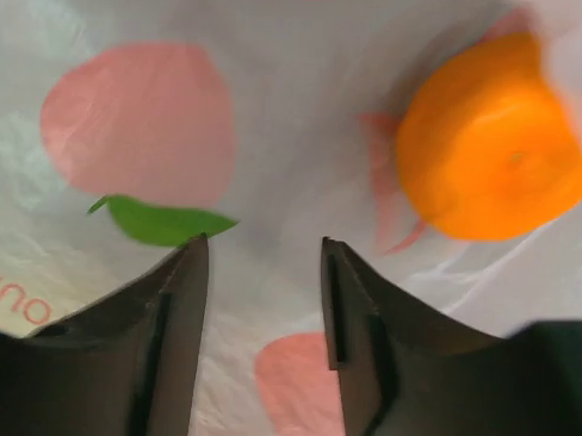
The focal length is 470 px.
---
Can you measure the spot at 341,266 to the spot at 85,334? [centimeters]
6.3
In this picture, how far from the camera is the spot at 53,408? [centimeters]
5.0
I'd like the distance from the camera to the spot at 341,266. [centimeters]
11.5
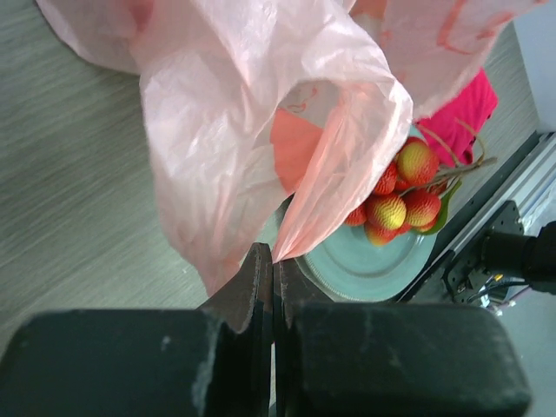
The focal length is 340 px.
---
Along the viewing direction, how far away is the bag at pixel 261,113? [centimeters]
14.3
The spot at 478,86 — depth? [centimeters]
47.2
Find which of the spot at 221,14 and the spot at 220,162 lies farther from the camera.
spot at 220,162
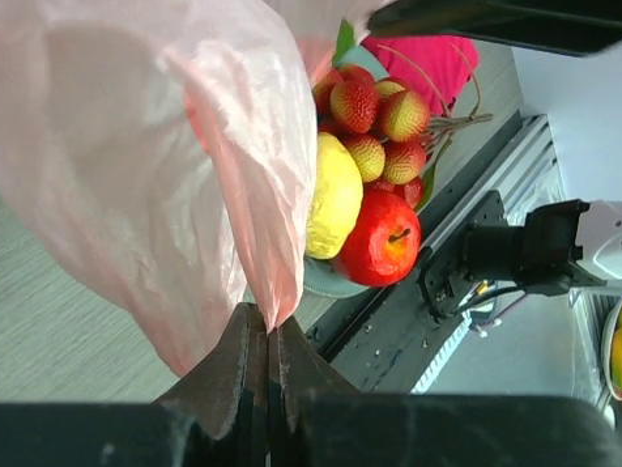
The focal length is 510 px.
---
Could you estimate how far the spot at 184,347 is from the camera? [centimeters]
15.5
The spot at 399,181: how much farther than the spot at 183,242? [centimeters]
26.8
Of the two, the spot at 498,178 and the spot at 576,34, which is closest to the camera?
spot at 576,34
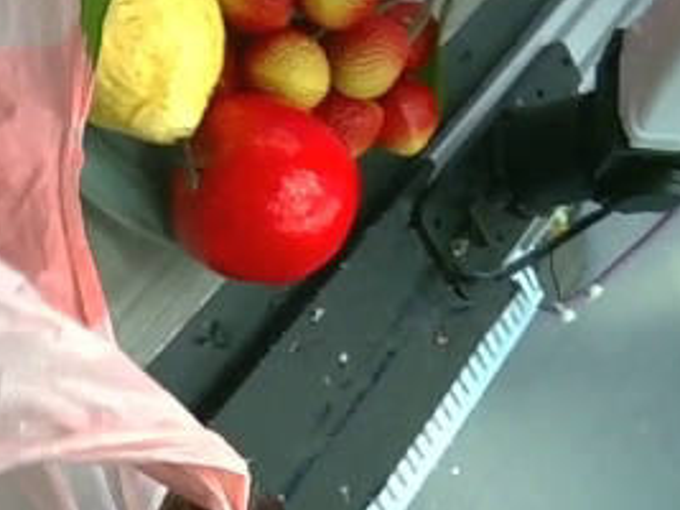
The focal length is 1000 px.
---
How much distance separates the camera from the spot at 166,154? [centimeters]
45.0
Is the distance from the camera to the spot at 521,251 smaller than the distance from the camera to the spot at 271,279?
No.
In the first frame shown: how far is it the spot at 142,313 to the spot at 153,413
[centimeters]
1.7
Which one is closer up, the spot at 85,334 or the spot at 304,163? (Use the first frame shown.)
spot at 85,334
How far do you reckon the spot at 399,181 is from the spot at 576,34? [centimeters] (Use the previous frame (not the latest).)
24.9
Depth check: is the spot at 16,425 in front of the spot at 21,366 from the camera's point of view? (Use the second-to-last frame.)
Yes.
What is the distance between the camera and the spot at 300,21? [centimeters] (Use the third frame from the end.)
13.2
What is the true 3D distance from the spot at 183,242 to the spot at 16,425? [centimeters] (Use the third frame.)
12.5
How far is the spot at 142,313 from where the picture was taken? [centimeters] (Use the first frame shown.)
8.3
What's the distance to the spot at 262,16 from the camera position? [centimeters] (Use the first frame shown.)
16.9
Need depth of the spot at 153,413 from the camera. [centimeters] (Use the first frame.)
7.5
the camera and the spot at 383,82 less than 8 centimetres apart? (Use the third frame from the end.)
No.
